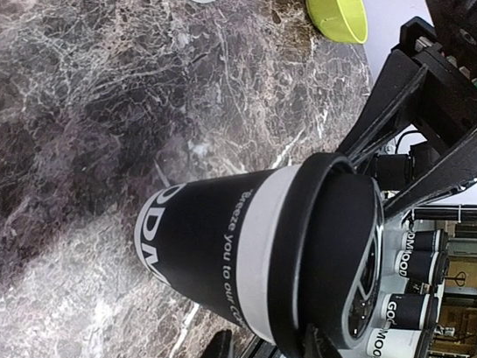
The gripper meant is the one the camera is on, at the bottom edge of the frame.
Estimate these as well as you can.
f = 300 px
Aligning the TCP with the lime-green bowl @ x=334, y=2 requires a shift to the right.
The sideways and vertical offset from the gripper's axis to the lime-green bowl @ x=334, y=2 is 8 centimetres right and 16 centimetres up.
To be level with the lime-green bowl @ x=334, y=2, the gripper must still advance 29 centimetres.
